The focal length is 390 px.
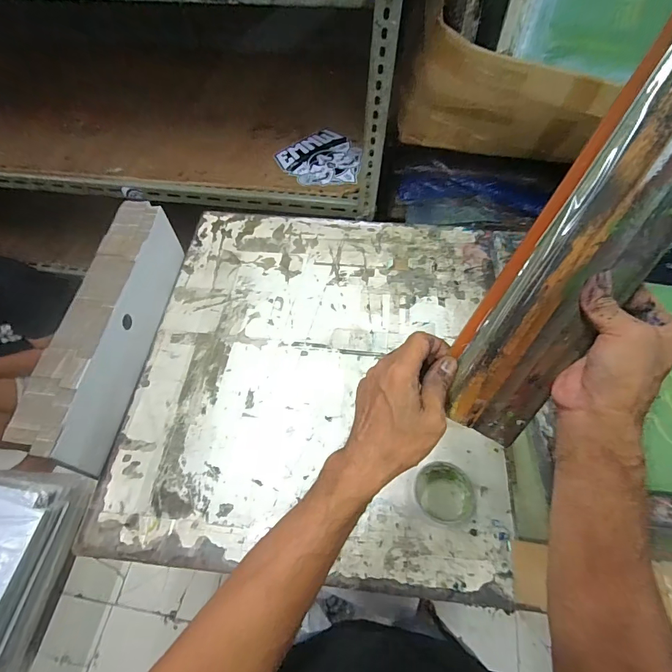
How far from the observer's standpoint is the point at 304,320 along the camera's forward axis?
0.770 meters

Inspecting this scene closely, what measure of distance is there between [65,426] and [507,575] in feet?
2.105

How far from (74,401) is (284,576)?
42.5 cm

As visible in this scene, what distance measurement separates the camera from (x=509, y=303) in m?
0.321

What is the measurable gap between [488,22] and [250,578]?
99.7 cm

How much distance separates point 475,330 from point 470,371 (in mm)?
36

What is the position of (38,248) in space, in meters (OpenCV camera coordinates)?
(-1.002, -0.293, 1.319)

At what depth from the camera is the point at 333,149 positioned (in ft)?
3.143

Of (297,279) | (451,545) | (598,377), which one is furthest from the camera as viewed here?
(297,279)

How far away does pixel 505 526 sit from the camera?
0.575 metres

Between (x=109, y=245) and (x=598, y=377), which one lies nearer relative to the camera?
(x=598, y=377)

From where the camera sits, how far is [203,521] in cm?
59.0

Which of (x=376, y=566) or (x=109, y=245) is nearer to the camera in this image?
(x=376, y=566)

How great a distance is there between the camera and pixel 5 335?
125.3 cm

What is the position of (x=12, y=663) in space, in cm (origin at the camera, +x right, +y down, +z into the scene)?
(-85.3, 86.3, 103.4)

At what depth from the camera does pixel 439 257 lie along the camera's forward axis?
83.3 centimetres

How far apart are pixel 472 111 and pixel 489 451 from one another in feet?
2.127

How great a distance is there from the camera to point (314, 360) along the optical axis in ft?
2.385

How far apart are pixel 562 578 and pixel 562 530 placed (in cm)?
3.9

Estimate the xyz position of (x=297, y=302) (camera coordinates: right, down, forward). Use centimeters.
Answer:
(-7.8, -6.7, 78.9)

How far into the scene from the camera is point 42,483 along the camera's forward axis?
1.149 metres

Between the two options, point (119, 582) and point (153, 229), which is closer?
point (153, 229)

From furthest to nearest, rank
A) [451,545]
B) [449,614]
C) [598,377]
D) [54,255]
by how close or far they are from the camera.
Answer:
1. [54,255]
2. [449,614]
3. [451,545]
4. [598,377]
